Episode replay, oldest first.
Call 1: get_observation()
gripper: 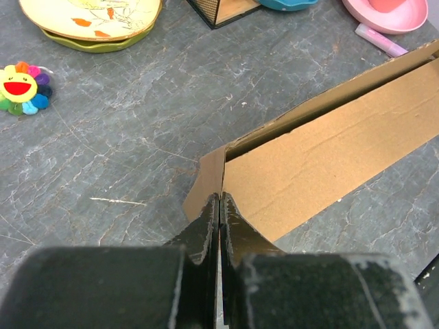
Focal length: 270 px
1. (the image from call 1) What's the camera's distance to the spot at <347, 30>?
0.520 m
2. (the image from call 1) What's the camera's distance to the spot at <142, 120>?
0.376 m
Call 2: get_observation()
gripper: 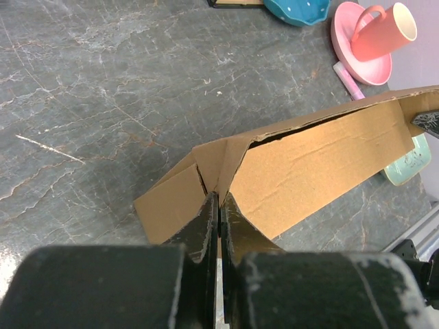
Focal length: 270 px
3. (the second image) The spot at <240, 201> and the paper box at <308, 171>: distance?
0.064 m
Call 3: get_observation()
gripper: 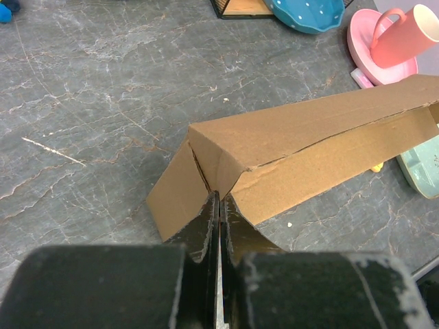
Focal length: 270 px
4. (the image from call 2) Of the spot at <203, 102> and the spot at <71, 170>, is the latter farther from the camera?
no
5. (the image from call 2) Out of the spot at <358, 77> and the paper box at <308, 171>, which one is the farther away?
the spot at <358, 77>
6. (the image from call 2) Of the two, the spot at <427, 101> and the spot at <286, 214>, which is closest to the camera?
the spot at <286, 214>
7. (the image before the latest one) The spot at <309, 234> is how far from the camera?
0.434 m
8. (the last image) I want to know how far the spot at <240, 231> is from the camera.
0.091 m
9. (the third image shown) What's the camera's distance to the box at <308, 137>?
0.150 m
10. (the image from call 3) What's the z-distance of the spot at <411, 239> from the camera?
0.474 m
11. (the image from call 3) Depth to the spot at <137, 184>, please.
0.314 m
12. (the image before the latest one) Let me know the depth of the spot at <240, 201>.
0.167 m
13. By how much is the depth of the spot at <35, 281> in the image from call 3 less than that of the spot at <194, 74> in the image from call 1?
0.387 m
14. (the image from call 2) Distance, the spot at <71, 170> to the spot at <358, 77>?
0.555 m
